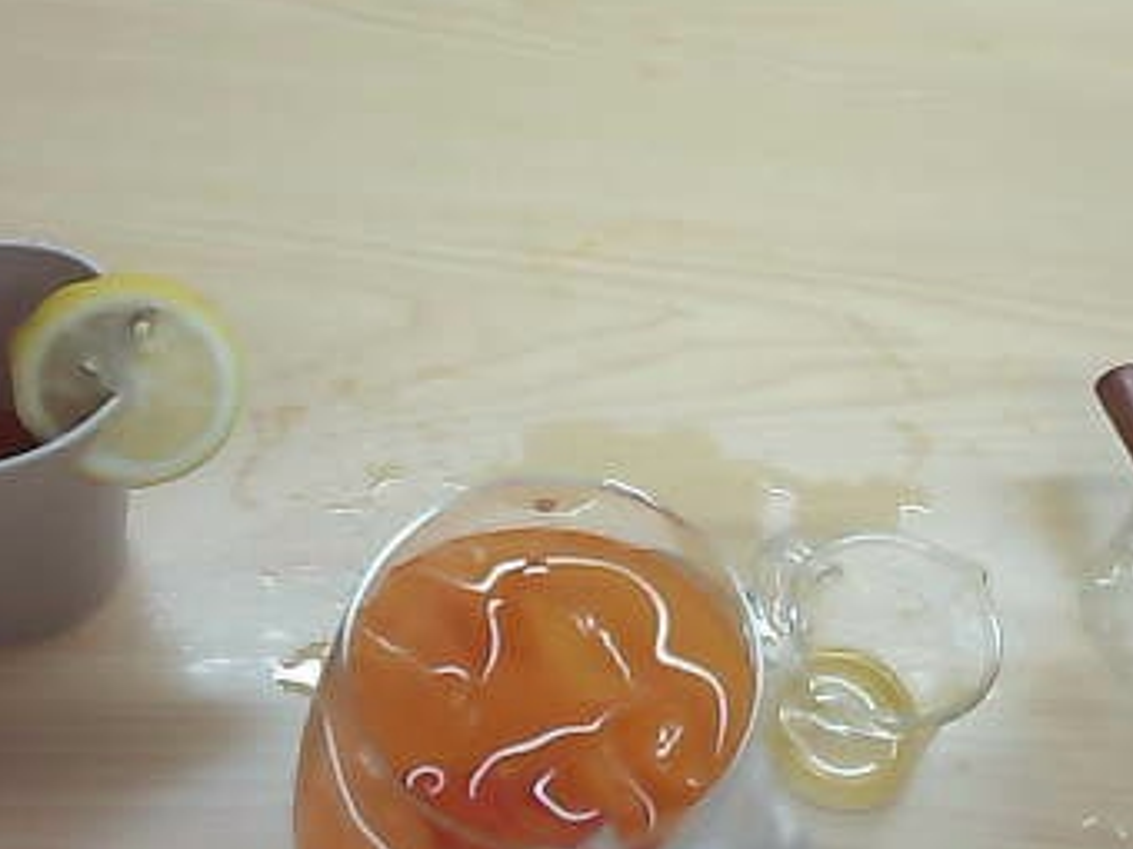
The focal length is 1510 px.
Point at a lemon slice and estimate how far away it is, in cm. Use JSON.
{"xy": [131, 341], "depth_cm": 36.8}
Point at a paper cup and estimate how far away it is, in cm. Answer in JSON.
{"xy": [8, 541], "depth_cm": 37.3}
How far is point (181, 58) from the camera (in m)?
0.582
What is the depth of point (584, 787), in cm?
23.3
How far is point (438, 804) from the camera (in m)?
0.224
